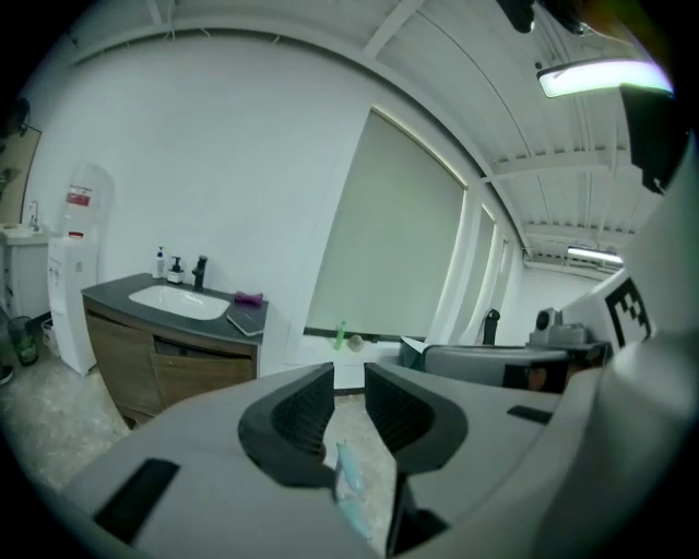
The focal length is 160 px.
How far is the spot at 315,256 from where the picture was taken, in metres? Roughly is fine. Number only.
1.02
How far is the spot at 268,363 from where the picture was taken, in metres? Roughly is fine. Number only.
1.01
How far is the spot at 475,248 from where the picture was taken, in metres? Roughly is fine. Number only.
1.95
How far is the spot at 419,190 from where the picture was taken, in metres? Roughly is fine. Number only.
1.43
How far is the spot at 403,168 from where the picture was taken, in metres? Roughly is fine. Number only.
1.30
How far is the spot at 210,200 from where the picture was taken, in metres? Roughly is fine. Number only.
0.71
